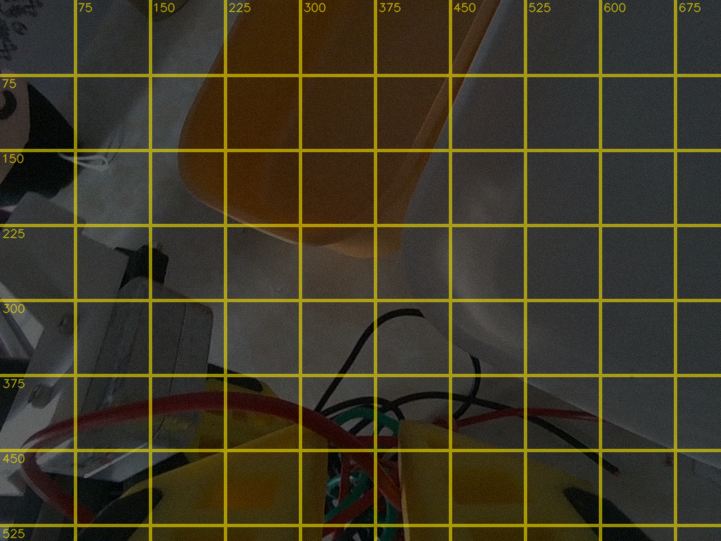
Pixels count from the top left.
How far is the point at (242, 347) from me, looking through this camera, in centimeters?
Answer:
28.7 cm
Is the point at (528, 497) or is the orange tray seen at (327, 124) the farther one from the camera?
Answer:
the orange tray seen at (327, 124)
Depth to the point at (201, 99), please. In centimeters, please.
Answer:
26.8 cm
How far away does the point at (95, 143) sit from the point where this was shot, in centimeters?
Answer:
44.3 cm
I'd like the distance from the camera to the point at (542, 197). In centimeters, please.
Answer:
22.1 cm
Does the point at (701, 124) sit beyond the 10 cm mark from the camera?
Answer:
yes
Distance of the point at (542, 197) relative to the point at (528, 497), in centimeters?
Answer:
18.6 cm
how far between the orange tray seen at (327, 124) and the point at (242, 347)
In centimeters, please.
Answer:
15.9 cm
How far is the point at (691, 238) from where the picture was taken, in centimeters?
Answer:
18.7 cm
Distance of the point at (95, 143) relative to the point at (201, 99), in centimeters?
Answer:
24.7 cm
